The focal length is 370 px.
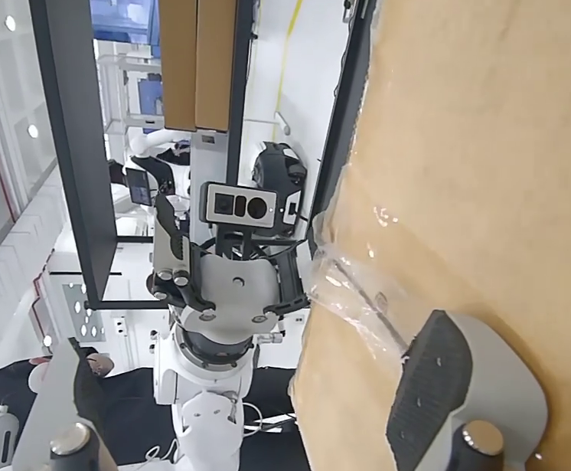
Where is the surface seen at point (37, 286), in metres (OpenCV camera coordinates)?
(-2.939, 0.603, 4.278)

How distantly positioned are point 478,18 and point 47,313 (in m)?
5.194

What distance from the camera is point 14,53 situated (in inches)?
184.45

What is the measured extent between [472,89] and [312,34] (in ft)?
8.248

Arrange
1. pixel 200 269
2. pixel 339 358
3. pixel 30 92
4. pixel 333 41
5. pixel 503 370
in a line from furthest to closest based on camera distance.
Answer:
pixel 30 92, pixel 333 41, pixel 200 269, pixel 339 358, pixel 503 370

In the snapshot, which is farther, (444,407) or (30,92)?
(30,92)

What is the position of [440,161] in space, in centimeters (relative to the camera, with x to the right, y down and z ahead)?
(4.6, -2.1, 11.4)

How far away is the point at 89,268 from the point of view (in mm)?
799

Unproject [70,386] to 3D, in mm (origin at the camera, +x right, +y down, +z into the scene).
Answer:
(-57, 39, 91)

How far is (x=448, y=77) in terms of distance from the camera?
0.369 feet

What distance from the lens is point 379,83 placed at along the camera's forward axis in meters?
0.148

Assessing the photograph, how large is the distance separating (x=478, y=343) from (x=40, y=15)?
784 millimetres

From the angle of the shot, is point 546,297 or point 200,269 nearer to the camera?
point 546,297

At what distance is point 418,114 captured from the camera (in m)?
0.125

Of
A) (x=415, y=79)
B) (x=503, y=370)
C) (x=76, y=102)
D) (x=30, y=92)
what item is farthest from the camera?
(x=30, y=92)

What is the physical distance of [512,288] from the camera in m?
0.087

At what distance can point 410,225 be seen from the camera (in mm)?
126

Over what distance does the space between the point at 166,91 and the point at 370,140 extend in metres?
0.640

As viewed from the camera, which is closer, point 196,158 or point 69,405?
point 69,405

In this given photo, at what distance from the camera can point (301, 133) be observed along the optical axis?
2.403 meters

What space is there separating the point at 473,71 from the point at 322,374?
0.159 m

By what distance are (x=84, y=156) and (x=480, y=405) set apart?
86.2cm

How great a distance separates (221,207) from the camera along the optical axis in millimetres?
313
